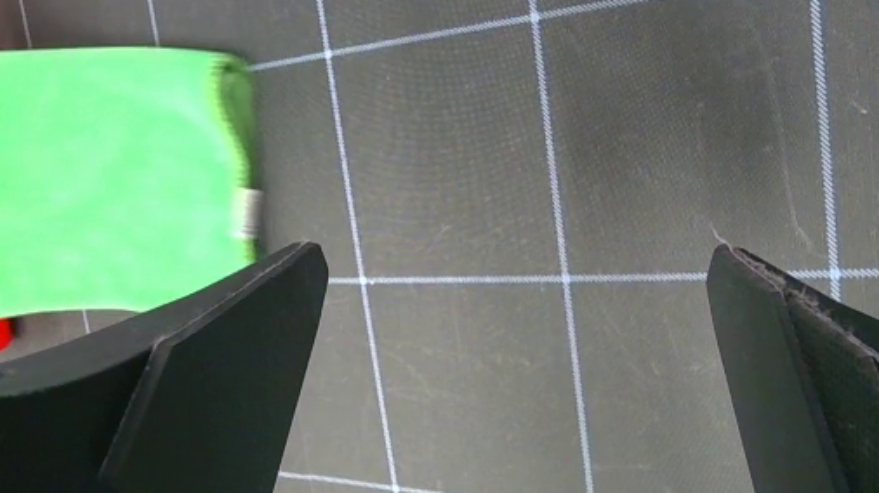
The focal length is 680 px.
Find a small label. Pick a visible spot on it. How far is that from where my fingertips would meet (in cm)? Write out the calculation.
Where the fingertips would meet: at (512, 260), depth ≈ 14.9 cm
Small label: at (247, 203), depth ≈ 34.5 cm
Forward = object depth - fingertip depth = 34.5 - 14.9 = 19.6 cm
Right of the fingertips ≈ -13.9 cm
Down from the fingertips ≈ -0.5 cm
Total distance = √(forward² + right² + down²) = √(19.6² + (-13.9)² + (-0.5)²) = 24.0 cm
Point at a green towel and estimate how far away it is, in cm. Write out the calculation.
Position in the image: (112, 200)
Edge pixels: (112, 49), (112, 308)
Apparent size = 308 - 49 = 259 px
True size ≈ 14.9 cm
Depth = focal length × true size / apparent size = 680 × 14.9 / 259 = 39.1 cm
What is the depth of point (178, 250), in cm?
36.5
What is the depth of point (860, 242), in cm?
24.1
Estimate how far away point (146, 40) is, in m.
0.360
